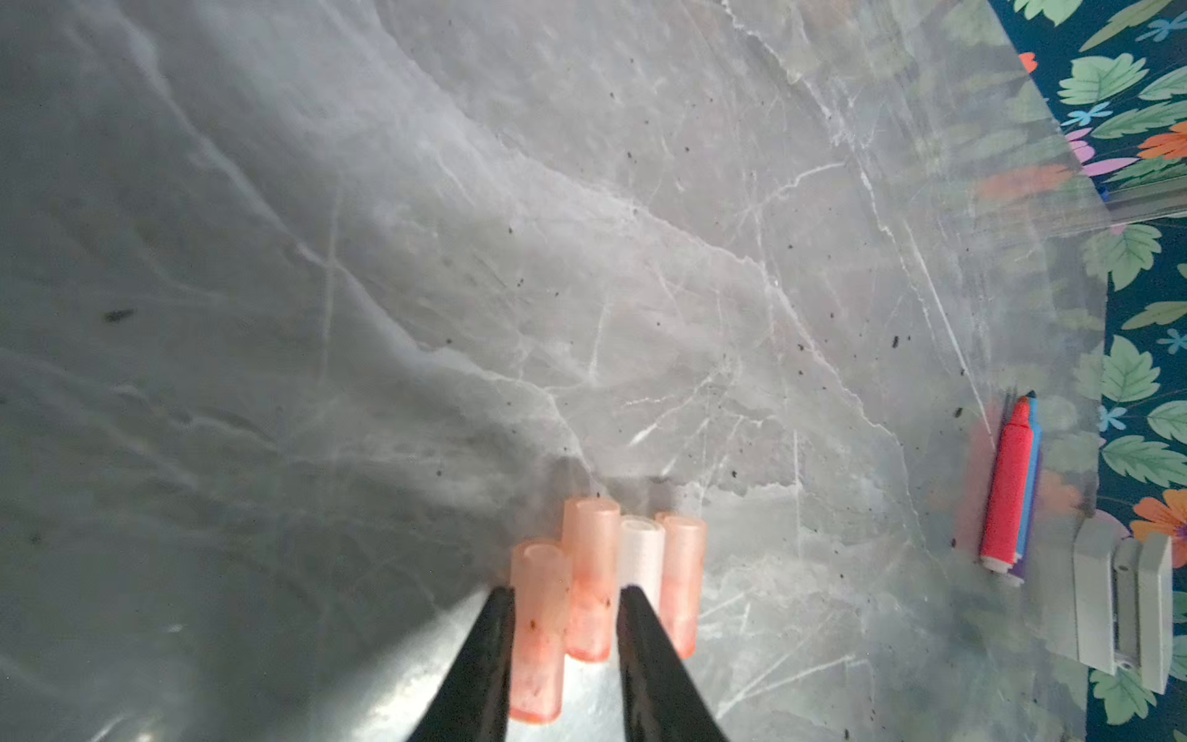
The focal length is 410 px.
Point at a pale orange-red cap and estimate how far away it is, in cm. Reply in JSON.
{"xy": [591, 527], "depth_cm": 10.6}
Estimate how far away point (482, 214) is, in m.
0.103
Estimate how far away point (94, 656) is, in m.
0.070
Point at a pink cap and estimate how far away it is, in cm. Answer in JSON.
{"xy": [686, 529], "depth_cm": 12.2}
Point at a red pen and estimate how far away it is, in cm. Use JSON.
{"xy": [1008, 496], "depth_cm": 28.9}
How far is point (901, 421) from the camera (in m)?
0.224
